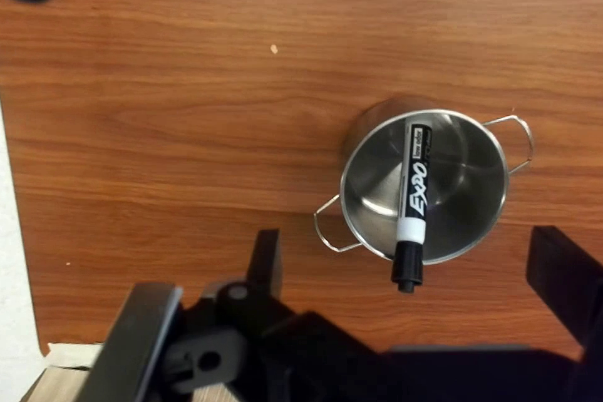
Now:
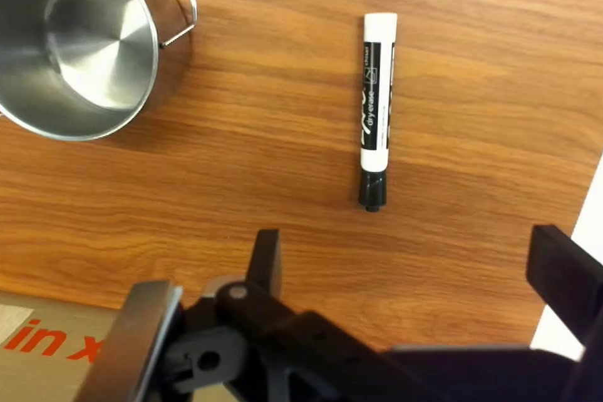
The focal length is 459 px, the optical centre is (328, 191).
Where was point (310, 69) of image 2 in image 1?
[563, 171]
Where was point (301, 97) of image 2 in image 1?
[553, 195]
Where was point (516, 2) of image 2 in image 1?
out of view
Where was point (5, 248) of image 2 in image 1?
hidden
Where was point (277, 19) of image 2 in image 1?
[538, 134]
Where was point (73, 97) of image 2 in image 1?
[374, 220]
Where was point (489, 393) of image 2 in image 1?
on the gripper
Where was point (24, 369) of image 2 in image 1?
out of view
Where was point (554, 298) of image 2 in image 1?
on the gripper
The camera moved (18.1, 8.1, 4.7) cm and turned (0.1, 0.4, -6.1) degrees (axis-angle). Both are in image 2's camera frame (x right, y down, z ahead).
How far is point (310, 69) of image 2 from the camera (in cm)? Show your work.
In image 1: (563, 171)
Lens distortion: small
With the camera's turn undone = (563, 171) rotated by (-0.1, -0.4, 6.1) degrees = (560, 197)
Shift in x = 560 − 310 = 250 px
Pixels from centre = 560 − 328 = 232 px
Depth = (focal length × move right − pixels from centre × move ahead) ÷ shift = (459 × 18.1 − 232 × 4.7) ÷ 250 = (8307.9 − 1090.4) ÷ 250 = 7217.5 ÷ 250 = 28.9 cm
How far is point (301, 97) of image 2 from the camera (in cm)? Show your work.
In image 1: (553, 195)
Lens distortion: small
With the camera's turn undone = (553, 195) rotated by (-0.1, -0.4, 6.1) degrees = (547, 219)
Shift in x = 547 − 301 = 246 px
Pixels from centre = 547 − 328 = 219 px
Depth = (focal length × move right − pixels from centre × move ahead) ÷ shift = (459 × 18.1 − 219 × 4.7) ÷ 246 = (8307.9 − 1029.3) ÷ 246 = 7278.6 ÷ 246 = 29.6 cm
